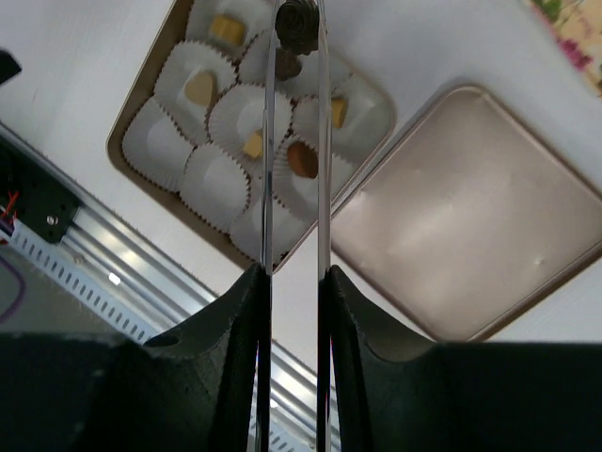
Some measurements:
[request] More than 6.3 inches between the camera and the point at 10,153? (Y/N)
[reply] Y
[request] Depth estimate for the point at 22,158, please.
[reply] 15.5 inches
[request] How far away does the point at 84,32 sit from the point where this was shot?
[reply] 13.5 inches
